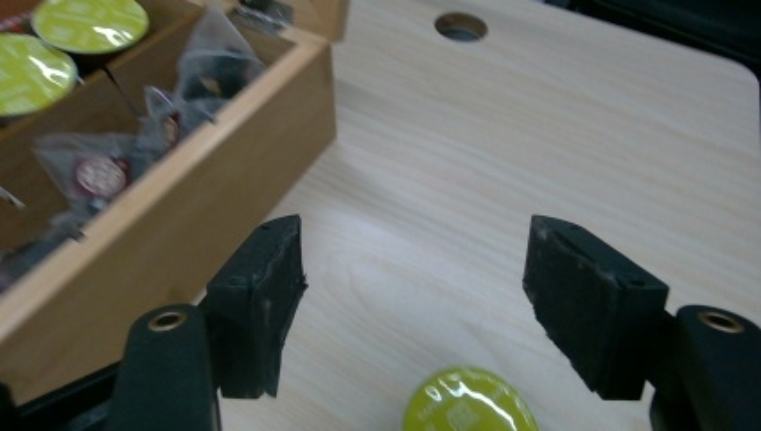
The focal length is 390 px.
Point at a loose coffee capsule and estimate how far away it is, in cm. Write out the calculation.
Location: (467, 401)
Edge pixels: (410, 398), (521, 398)
Apparent size = 521 - 410 = 111 px
Physical size ~ 4.4 cm
Depth = focal length * physical size / apparent size = 390 * 4.4 / 111 = 15.5 cm
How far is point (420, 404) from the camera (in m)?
0.150
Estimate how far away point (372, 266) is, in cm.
22.1
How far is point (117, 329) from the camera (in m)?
0.163
